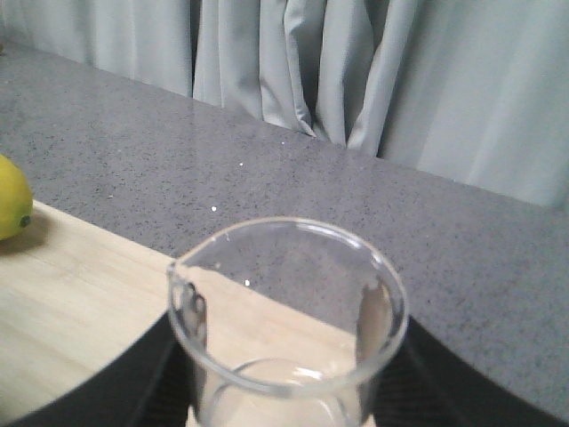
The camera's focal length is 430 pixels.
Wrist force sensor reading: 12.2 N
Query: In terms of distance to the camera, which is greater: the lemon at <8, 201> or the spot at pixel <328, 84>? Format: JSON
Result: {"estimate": "spot at pixel <328, 84>"}
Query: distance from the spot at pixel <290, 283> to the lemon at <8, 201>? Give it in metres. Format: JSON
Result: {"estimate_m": 0.238}
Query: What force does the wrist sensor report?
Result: 12.2 N
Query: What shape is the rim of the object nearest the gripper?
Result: Round
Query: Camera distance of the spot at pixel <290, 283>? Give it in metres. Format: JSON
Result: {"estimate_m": 0.117}
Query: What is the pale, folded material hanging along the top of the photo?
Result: It is a curtain.
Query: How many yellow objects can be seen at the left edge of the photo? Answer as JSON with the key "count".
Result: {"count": 1}
